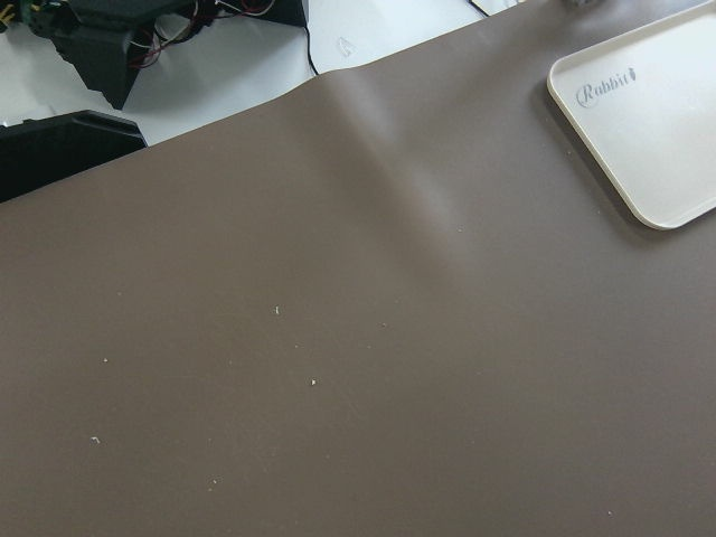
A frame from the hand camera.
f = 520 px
Measured from the camera, the surface at (593,331) is 48.7 centimeters away.
For the surface at (179,500) versus the surface at (430,176), the deeper object is the surface at (430,176).
The image puts the surface at (64,84) at a depth of 62.5 centimeters.
Of the surface at (110,276) and the surface at (321,86), the camera is farther from the surface at (321,86).
The surface at (392,227) has a depth from the camera of 49.9 centimeters.
